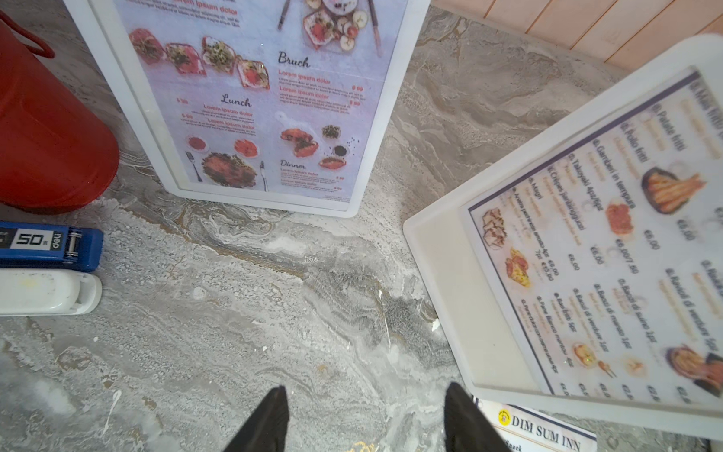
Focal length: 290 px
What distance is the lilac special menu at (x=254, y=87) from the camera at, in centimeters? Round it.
Around 17 centimeters.
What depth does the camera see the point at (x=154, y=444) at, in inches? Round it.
Around 8 inches.
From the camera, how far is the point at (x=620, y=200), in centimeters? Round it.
Around 15 centimeters.
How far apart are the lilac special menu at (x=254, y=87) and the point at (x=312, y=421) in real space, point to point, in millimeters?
Around 237 millimeters.
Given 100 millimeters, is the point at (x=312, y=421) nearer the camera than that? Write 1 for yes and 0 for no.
0
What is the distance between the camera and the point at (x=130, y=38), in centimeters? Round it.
Around 15 centimeters.
